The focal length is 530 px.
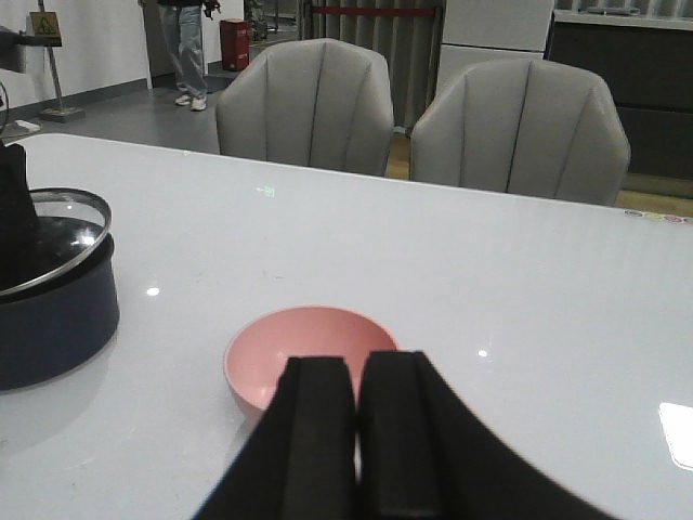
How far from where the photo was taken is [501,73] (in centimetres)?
126.9

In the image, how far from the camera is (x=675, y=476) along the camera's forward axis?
1.276 ft

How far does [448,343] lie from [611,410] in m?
0.146

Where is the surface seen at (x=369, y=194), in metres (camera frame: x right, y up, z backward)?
(0.042, 0.085, -0.859)

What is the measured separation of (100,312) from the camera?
1.528 feet

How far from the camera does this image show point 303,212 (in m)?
0.783

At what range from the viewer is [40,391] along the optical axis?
0.436 meters

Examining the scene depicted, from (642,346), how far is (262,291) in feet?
1.279

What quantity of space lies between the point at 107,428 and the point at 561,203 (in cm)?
72.6

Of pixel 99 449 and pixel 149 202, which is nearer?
pixel 99 449

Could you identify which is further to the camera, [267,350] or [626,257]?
[626,257]

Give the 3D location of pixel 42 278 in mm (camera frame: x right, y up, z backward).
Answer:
(-230, -24, -412)

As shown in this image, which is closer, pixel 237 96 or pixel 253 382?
pixel 253 382

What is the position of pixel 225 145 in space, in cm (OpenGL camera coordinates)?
(-31.0, 26.8, -140.8)

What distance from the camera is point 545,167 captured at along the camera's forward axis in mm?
1252

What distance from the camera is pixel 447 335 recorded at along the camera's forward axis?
53.1cm

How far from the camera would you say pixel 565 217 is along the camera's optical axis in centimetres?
80.8

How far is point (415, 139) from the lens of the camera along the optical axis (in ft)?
4.059

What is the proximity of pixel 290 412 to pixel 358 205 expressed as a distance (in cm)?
73.9

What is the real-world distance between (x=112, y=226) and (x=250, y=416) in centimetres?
45.1

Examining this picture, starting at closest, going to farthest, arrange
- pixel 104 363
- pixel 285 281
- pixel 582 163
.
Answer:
pixel 104 363, pixel 285 281, pixel 582 163

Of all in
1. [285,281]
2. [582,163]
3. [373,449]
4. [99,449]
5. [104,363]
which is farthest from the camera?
[582,163]

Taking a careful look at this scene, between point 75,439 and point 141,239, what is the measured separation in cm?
33.2
